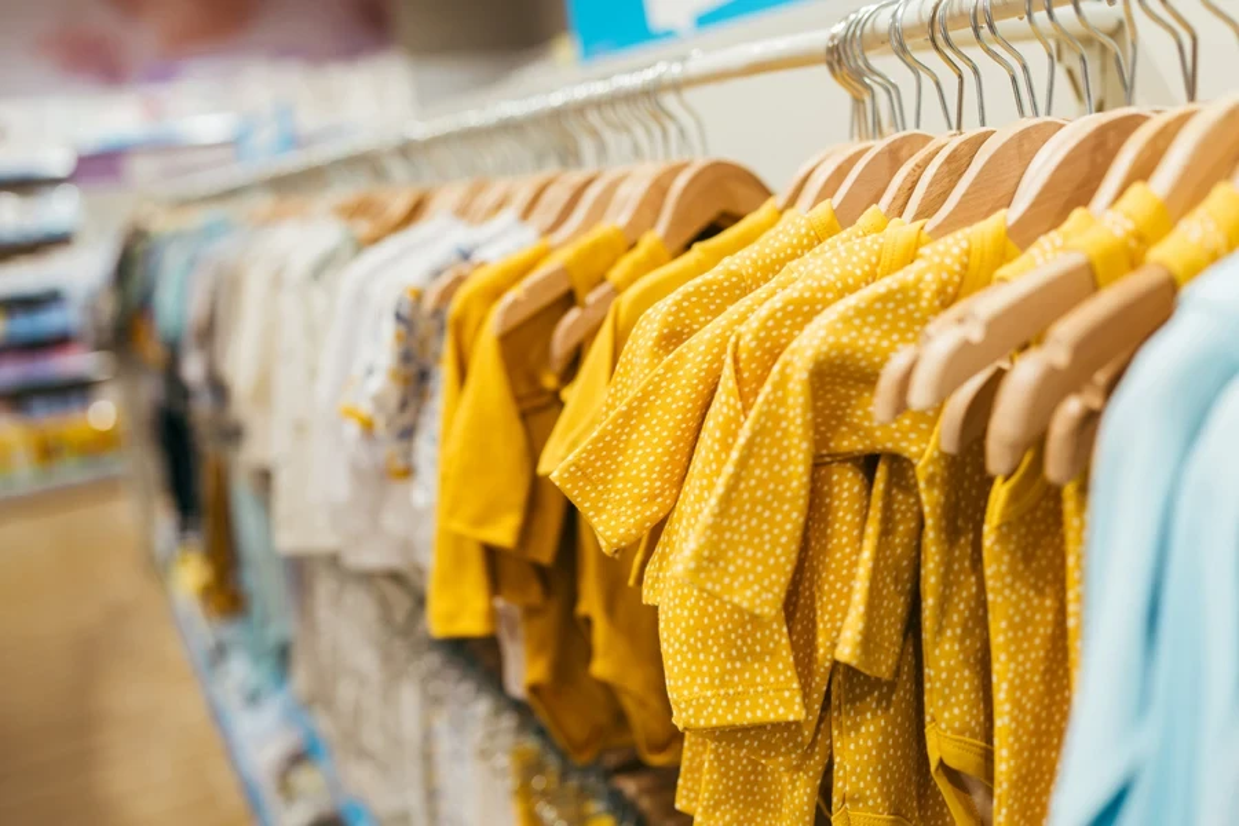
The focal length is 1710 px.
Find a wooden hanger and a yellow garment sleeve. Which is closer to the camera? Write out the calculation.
Wooden hanger: pixel (1026, 225), depth ≈ 72.3 cm
Yellow garment sleeve: pixel (454, 549), depth ≈ 101.3 cm
Comparison: 72.3 < 101.3
Closer to the camera: wooden hanger
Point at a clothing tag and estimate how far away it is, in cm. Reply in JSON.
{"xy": [511, 647], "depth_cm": 109.1}
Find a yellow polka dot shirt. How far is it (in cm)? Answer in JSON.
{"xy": [675, 386], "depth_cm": 78.0}
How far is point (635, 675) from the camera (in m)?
0.98
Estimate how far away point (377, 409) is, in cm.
107.5
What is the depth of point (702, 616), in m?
0.76
